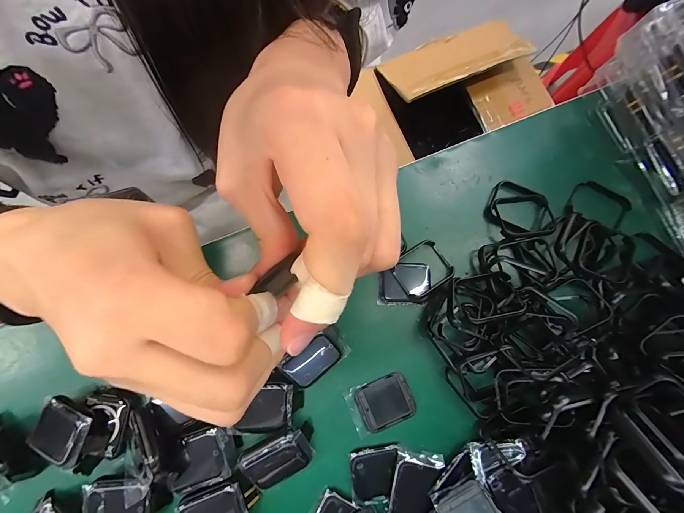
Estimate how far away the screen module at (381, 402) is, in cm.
22.9
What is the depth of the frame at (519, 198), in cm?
24.7
